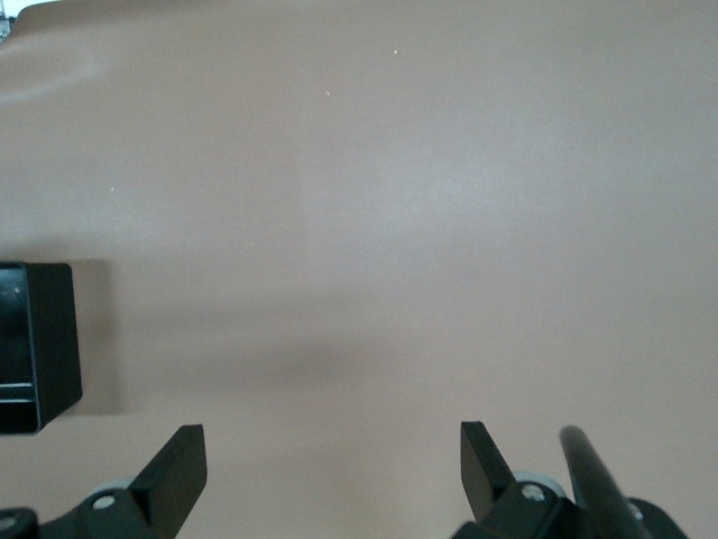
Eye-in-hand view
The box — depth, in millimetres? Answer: 590
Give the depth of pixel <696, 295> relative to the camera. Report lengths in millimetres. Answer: 644
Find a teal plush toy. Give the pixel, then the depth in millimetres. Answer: not in view
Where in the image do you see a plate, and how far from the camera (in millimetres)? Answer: not in this picture
